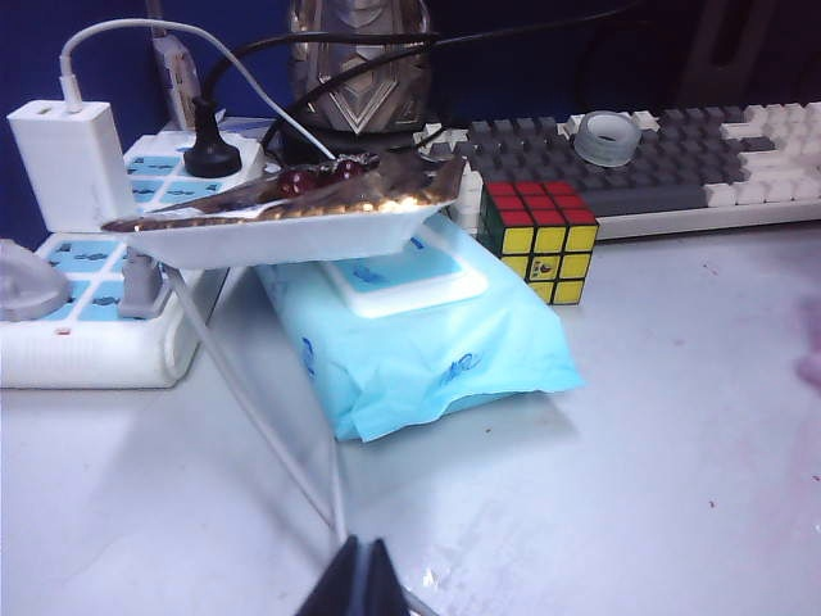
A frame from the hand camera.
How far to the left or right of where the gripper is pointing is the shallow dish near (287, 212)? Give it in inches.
Left: 1.6 in
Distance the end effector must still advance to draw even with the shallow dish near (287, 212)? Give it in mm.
~136 mm
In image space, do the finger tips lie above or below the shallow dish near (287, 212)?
Below
